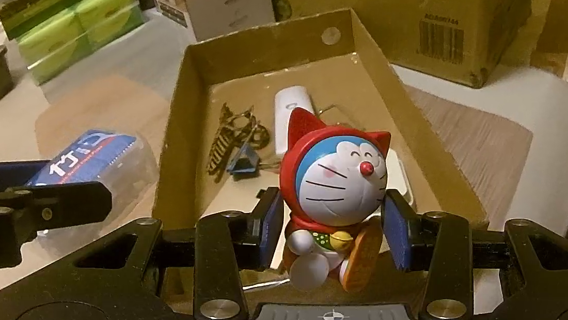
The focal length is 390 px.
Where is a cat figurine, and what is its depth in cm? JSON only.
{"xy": [332, 172], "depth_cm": 12.5}
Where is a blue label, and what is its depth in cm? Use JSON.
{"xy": [96, 149], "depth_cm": 17.4}
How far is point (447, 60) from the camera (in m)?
0.420
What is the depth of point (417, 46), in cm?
43.7
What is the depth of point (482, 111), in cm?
37.9
